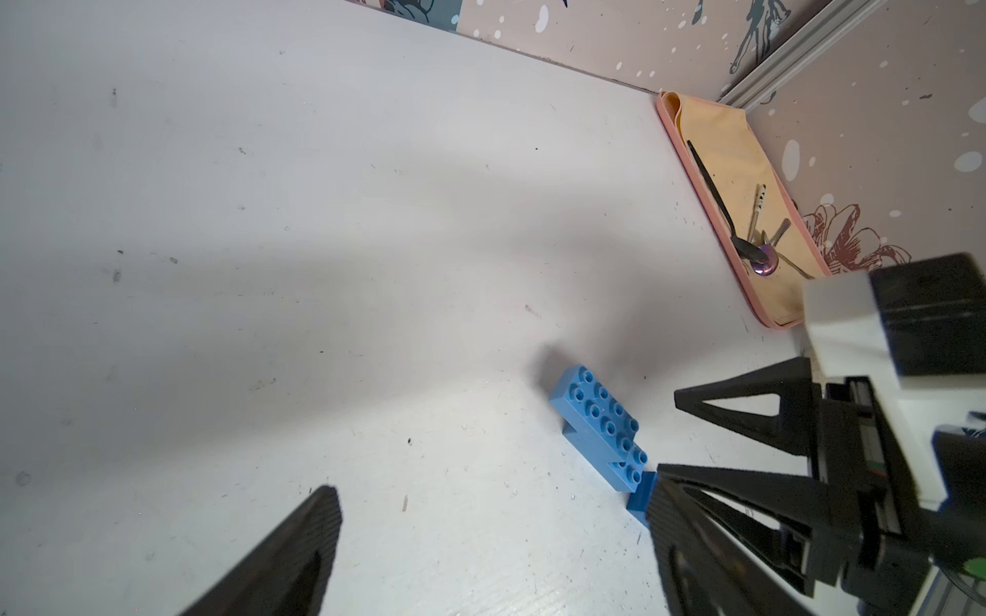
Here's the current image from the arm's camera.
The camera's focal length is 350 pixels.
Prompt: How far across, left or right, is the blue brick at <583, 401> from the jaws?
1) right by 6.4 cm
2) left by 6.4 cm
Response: 1)

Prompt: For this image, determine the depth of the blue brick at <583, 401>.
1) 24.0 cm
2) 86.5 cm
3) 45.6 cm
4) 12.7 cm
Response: 1)

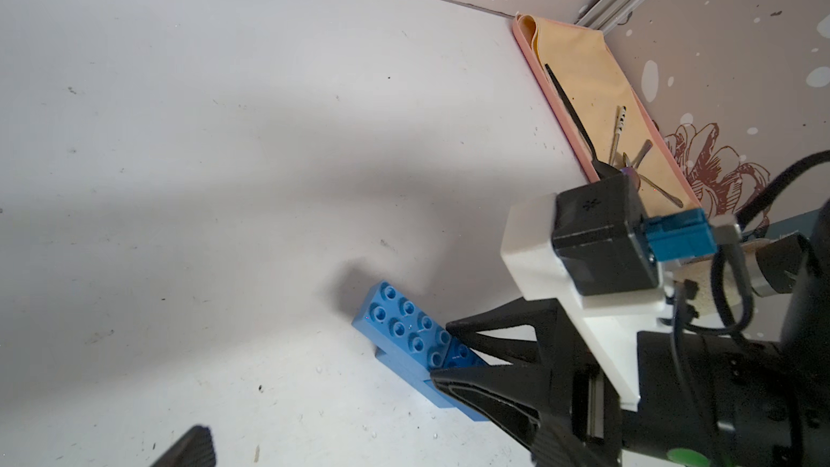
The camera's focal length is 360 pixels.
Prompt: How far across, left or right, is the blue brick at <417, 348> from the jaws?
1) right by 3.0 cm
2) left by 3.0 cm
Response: 1)

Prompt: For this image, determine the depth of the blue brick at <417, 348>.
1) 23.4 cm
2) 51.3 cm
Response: 1)

